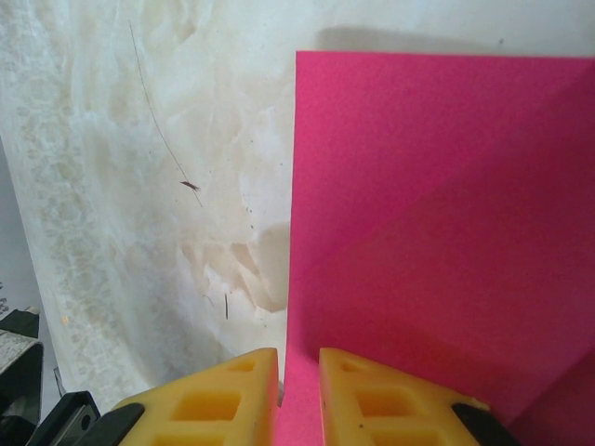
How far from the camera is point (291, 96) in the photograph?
0.275 feet

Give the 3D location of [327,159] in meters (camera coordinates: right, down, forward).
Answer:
(0.006, -0.014, 0.076)

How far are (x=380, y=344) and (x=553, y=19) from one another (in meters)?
0.06

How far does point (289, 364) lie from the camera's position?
99mm

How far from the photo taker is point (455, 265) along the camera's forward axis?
62mm

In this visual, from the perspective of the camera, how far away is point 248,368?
80 mm

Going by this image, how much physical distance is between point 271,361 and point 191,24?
96 millimetres

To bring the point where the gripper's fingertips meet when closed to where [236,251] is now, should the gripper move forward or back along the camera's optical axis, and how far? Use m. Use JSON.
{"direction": "forward", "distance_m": 0.020}

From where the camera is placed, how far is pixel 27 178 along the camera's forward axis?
0.36 metres

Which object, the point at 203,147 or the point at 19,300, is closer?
the point at 203,147

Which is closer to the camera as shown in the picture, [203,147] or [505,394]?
[505,394]

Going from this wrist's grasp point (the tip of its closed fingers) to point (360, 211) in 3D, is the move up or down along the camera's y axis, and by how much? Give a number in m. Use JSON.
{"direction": "up", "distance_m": 0.038}

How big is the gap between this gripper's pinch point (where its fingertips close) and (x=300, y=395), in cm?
1.1

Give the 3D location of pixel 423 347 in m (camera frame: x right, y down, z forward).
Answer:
(0.024, 0.023, 0.069)

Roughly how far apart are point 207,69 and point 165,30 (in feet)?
0.09

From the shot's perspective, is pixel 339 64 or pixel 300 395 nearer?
pixel 339 64

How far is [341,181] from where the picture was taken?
75mm

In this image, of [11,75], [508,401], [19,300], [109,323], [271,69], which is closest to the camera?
[508,401]

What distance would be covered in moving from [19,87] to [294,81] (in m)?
0.32

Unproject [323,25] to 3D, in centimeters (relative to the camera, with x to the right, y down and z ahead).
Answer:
(0.5, -4.1, 7.4)

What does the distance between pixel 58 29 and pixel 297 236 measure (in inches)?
7.82

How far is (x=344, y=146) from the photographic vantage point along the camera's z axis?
72 millimetres

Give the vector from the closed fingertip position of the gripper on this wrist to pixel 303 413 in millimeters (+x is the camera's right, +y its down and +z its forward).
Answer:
(1, 15, 5)

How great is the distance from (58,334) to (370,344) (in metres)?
0.47

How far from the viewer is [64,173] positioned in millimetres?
249

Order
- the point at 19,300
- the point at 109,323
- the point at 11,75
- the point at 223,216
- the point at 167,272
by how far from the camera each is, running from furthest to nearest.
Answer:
the point at 19,300 → the point at 11,75 → the point at 109,323 → the point at 167,272 → the point at 223,216

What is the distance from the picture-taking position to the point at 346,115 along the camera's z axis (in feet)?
0.23
